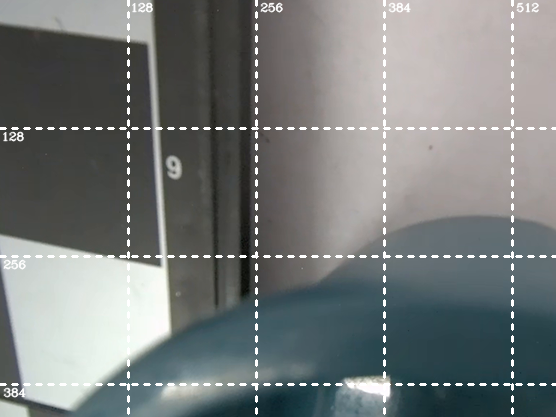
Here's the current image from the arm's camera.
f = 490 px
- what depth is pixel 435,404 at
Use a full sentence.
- The depth at pixel 435,404 is 97 mm.
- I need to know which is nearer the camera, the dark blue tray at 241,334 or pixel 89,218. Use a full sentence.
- Between the dark blue tray at 241,334 and pixel 89,218, the one closer to the camera is the dark blue tray at 241,334.
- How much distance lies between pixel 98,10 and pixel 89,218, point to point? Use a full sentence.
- The real-world distance between pixel 98,10 and pixel 89,218 is approximately 33 mm.
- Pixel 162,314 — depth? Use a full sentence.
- Pixel 162,314 has a depth from the camera of 98 mm.
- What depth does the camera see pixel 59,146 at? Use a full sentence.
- From the lens, pixel 59,146 is about 97 mm away.
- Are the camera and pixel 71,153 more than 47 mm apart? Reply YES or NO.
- YES
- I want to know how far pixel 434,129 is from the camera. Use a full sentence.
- The z-distance from the camera to pixel 434,129 is 89 mm.
